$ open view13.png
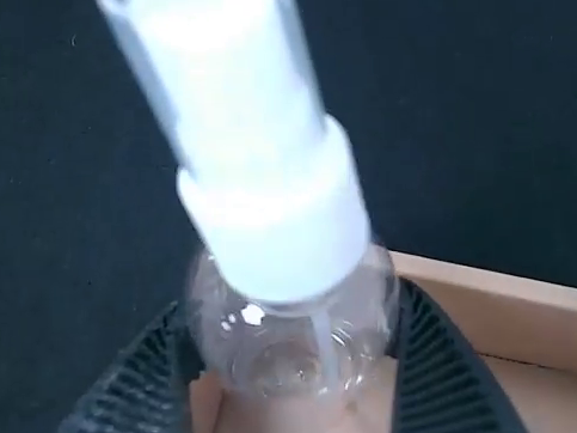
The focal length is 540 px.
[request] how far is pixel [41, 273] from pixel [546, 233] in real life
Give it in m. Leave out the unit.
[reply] 0.185
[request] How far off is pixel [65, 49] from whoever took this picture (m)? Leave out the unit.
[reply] 0.245
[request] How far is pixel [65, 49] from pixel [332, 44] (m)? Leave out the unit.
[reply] 0.116
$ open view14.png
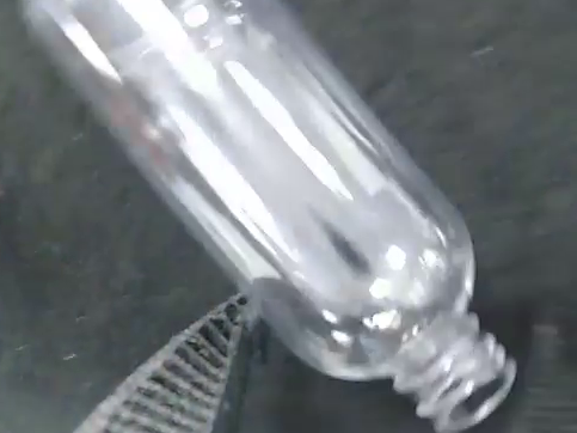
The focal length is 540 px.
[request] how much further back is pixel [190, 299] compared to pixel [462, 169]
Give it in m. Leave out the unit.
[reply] 0.023
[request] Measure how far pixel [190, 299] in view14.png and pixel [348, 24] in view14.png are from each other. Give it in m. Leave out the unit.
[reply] 0.076
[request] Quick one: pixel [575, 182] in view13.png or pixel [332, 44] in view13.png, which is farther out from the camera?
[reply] pixel [332, 44] in view13.png
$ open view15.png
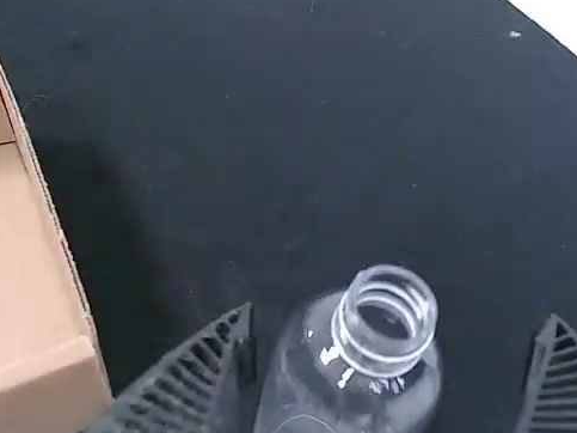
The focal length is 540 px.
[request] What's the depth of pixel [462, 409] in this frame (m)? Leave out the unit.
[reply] 0.216
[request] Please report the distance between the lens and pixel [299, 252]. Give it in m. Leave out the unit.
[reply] 0.246
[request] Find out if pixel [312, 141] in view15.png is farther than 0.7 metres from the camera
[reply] Nope.
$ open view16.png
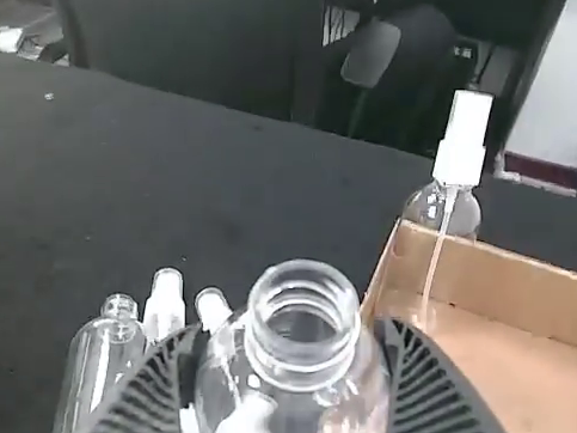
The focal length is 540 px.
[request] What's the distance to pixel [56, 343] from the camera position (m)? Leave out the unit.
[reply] 0.290
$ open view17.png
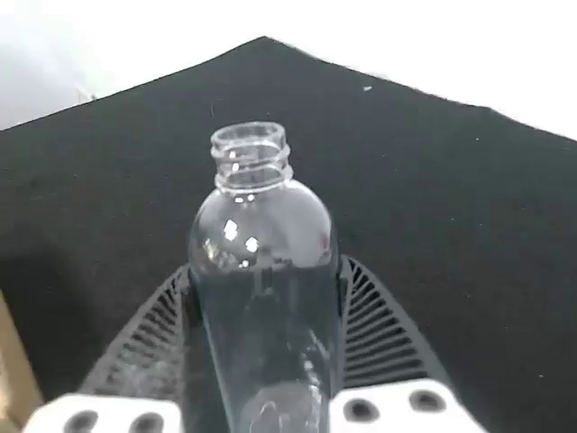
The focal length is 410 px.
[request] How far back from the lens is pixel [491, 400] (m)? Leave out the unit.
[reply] 0.178
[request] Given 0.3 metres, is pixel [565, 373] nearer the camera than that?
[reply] Yep.
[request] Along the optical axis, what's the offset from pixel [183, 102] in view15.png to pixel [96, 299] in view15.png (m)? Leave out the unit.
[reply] -0.065
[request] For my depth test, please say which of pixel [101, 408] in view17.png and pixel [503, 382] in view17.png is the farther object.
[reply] pixel [503, 382] in view17.png
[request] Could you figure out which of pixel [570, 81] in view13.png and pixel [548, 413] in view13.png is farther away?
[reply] pixel [570, 81] in view13.png
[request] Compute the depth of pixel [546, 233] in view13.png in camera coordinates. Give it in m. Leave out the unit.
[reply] 0.195
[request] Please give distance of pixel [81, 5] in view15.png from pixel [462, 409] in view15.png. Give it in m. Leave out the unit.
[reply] 0.294
